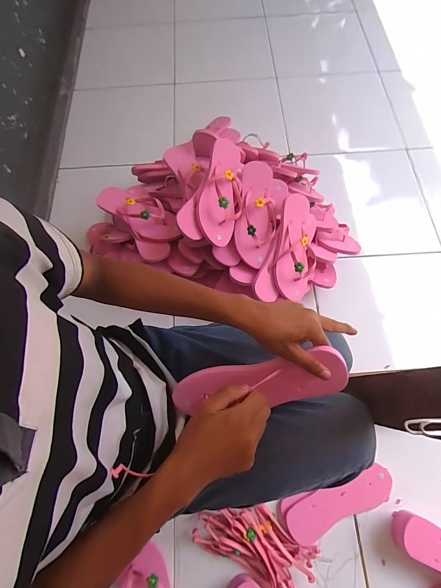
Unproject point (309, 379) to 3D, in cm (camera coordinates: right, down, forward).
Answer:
(12.1, 11.6, 40.1)

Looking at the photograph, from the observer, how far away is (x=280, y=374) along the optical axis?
0.399 metres

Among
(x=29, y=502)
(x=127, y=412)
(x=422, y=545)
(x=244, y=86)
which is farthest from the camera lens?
(x=244, y=86)

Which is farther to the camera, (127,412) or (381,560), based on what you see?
(381,560)

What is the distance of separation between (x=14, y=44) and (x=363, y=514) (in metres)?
1.499

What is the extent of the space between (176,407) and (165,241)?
417 mm

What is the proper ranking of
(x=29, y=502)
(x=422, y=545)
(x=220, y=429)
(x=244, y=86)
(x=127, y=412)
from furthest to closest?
(x=244, y=86)
(x=422, y=545)
(x=127, y=412)
(x=220, y=429)
(x=29, y=502)

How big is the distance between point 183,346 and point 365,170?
97.2cm

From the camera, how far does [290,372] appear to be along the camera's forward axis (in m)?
0.399

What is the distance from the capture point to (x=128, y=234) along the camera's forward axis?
0.750m

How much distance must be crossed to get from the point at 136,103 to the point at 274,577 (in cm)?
146.8

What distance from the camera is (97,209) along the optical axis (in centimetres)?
101.4

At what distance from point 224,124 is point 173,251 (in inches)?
20.28

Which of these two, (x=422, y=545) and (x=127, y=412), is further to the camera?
(x=422, y=545)

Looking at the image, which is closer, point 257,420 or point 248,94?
point 257,420

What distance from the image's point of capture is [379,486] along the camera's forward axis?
0.650 meters

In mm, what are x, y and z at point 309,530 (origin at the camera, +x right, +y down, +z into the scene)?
(187, 494, 618)

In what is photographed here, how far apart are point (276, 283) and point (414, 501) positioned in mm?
567

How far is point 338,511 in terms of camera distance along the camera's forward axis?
63.2cm

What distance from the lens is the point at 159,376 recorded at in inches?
18.69

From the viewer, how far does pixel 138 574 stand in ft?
1.930

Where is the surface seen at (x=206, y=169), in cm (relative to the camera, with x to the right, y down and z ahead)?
(-3.4, -30.5, 72.7)

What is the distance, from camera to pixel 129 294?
0.415 meters
